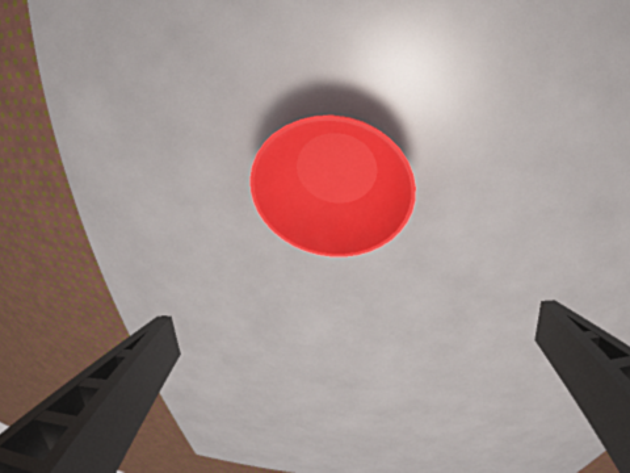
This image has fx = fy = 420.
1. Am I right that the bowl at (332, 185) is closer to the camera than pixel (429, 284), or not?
Yes
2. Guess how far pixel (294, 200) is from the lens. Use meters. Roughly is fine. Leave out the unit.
0.33
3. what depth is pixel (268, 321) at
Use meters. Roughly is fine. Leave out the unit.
0.46
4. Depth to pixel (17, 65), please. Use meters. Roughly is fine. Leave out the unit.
1.00
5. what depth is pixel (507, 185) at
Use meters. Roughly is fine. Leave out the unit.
0.31
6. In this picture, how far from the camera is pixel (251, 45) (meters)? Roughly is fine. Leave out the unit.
0.27
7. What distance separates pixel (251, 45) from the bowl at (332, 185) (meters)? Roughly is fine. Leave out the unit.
0.13
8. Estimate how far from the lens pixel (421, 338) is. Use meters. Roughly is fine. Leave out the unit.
0.44
